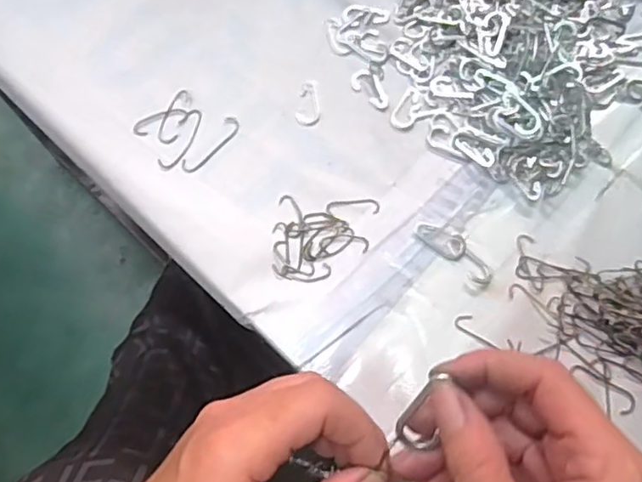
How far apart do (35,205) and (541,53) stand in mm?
1105

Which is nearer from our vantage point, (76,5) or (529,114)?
(529,114)

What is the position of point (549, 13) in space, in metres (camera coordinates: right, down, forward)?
(0.176, -0.176, 0.455)

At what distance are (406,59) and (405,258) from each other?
161 mm

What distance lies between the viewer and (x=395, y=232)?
0.417 metres

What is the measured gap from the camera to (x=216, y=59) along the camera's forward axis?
1.504ft

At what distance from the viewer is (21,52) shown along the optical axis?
462 millimetres

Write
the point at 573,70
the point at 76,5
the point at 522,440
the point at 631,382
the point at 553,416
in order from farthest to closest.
the point at 76,5 > the point at 573,70 > the point at 631,382 > the point at 522,440 > the point at 553,416

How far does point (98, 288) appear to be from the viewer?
121.4cm

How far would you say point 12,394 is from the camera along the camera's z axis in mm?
1179

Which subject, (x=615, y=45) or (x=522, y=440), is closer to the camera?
(x=522, y=440)

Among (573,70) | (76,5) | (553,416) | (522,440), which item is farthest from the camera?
(76,5)

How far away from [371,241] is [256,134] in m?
0.116

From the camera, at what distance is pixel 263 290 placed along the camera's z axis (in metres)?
0.405

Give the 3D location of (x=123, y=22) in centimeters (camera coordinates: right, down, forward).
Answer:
(-16.5, -18.2, 48.1)

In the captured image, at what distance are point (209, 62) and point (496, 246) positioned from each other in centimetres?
25.5

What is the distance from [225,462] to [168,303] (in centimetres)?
62.7

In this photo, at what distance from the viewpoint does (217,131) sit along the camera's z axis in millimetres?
437

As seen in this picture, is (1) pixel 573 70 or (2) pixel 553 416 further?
(1) pixel 573 70

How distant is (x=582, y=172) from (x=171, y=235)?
0.296 m

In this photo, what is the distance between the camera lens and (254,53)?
1.511 feet

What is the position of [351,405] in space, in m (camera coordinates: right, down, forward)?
(0.012, 0.062, 0.238)

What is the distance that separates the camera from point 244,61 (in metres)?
0.458
